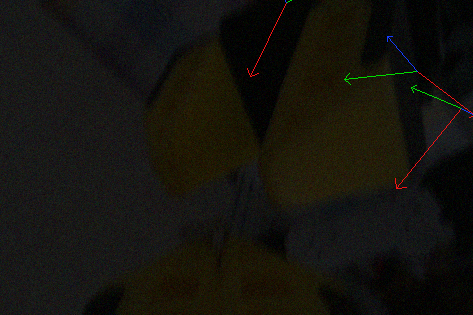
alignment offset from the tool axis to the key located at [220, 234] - 0.000 m to the right / 0.012 m up
